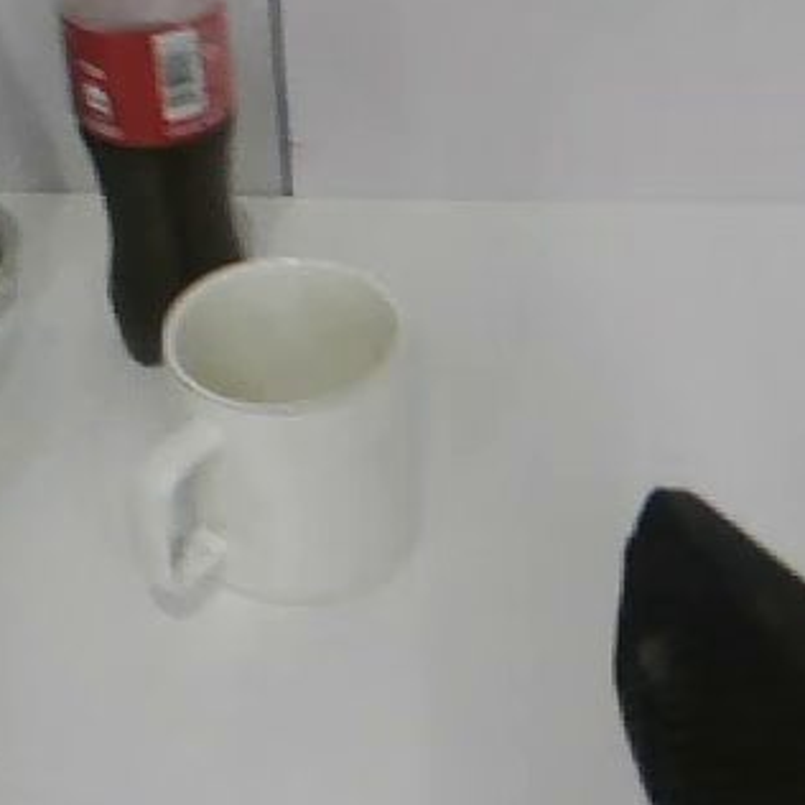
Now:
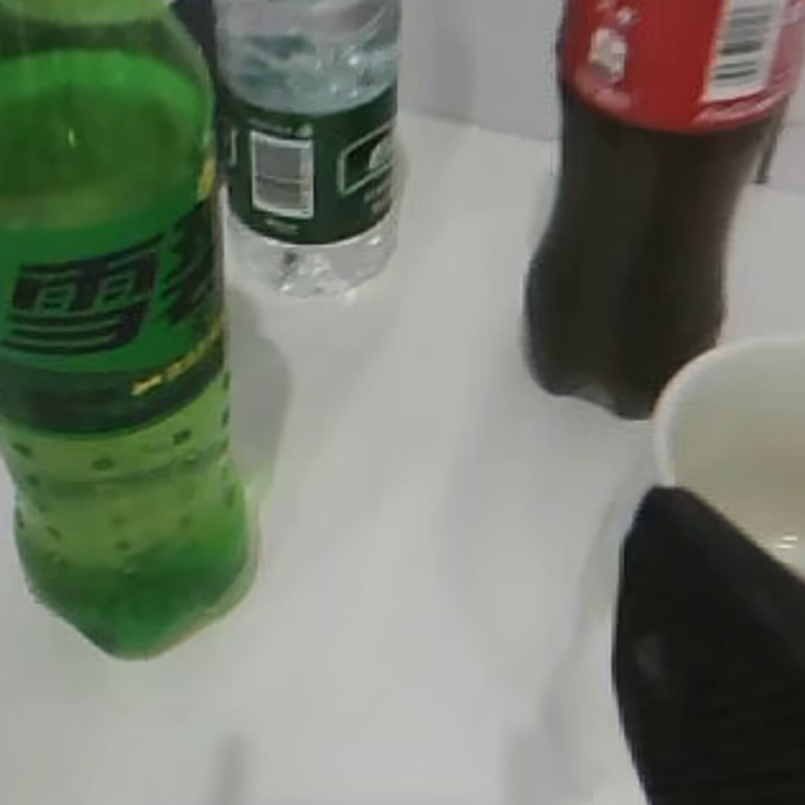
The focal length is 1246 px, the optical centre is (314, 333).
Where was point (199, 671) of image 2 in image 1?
out of view
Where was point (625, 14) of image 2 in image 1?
[97, 71]
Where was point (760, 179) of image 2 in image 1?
[286, 192]
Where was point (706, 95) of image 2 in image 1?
[168, 116]
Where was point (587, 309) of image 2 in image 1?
[148, 291]
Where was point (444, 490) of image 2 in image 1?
[68, 440]
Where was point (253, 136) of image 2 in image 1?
out of view
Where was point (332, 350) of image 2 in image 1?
out of view
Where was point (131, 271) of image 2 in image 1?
out of view
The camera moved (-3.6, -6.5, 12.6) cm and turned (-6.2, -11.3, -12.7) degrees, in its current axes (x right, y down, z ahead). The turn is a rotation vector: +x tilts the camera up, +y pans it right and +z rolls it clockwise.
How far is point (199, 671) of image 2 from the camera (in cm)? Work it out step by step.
Match in image 1: out of view, so can't triangulate
Depth by eye: about 30.8 cm
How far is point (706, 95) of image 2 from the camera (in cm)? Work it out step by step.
Match in image 1: (168, 116)
Lens distortion: small
Without the rotation = (168, 116) rotated by (6.2, 11.3, 12.7) degrees = (480, -26)
Parallax in x = 480 - 706 = -226 px
Pixels from centre = 480 - 314 = 166 px
Depth = (focal length * move right - pixels from centre * move ahead) / parallax = (1246 * (-3.6) - 166 * 12.6) / (-226) = (-4485.6 - 2091.6) / (-226) = -6577.2 / (-226) = 29.1 cm
